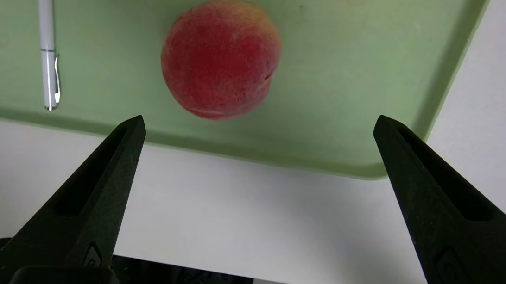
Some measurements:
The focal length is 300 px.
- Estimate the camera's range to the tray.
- ~23.5 cm
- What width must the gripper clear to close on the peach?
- ~6.2 cm
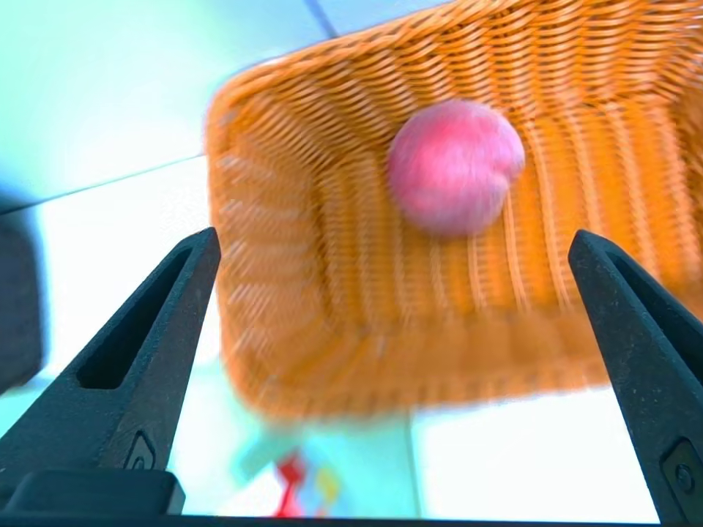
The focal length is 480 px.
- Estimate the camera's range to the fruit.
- ~24.1 cm
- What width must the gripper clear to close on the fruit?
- ~6.8 cm
